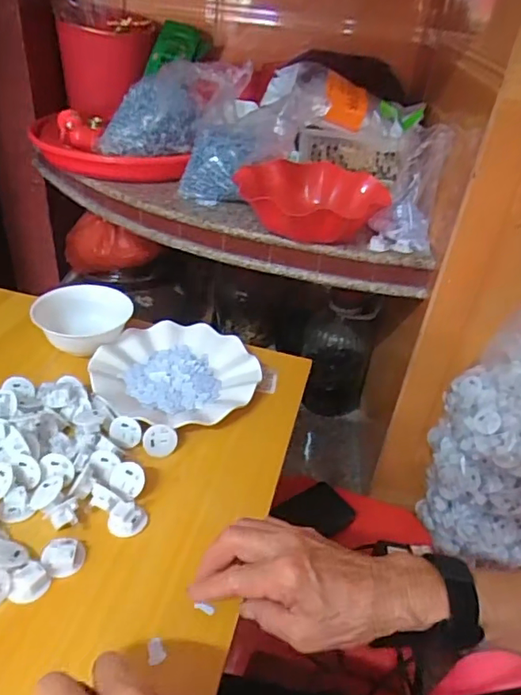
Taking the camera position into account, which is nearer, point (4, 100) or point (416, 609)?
point (416, 609)

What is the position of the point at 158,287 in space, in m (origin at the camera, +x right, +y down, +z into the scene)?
(-0.232, -0.136, 1.192)

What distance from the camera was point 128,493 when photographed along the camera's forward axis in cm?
46.6

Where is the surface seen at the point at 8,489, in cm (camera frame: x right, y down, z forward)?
(-21.7, 12.2, 45.1)

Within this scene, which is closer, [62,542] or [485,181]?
[62,542]

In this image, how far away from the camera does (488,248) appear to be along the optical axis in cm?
68.8

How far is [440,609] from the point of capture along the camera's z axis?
1.150ft

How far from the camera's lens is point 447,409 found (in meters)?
0.759

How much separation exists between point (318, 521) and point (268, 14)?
1013mm

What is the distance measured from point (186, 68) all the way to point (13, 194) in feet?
2.168

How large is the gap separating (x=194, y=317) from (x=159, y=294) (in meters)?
0.149

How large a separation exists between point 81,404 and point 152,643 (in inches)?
9.69

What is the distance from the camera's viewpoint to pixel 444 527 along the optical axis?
0.771 m

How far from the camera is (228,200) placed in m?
0.856

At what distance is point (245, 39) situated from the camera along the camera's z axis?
1275 mm

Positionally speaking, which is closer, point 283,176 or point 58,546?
point 58,546

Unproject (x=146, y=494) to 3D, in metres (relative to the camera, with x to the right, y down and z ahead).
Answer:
(-0.104, 0.135, 0.479)

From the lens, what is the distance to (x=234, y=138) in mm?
812

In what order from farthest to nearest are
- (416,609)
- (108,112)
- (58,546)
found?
1. (108,112)
2. (58,546)
3. (416,609)

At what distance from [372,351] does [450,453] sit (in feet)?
1.449

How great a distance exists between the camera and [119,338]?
63.7 centimetres

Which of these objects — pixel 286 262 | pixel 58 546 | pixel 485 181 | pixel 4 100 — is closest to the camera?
pixel 58 546

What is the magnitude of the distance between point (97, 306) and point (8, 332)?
122 mm
